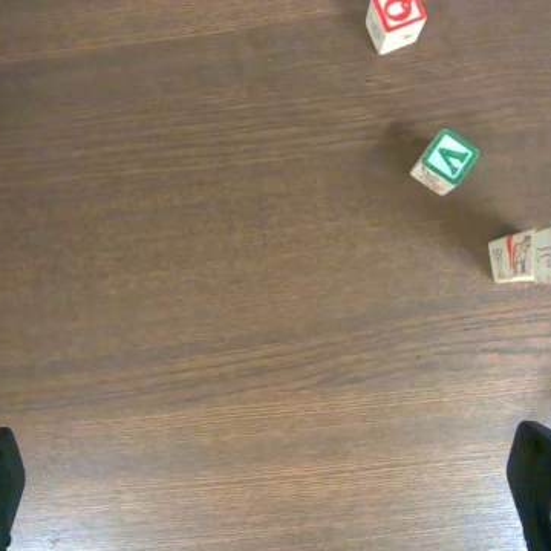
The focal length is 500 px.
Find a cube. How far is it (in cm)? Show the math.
Position in the image: (392, 29)
Edges: (368, 27), (421, 27)
Size in pixels = 421 − 368 = 53 px
Physical size ≈ 3.8 cm
Depth = focal length × physical size / size in pixels = 500 × 3.8 / 53 = 35.8 cm
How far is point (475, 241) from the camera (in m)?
0.358
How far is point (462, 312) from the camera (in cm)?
35.6
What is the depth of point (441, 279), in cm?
35.8
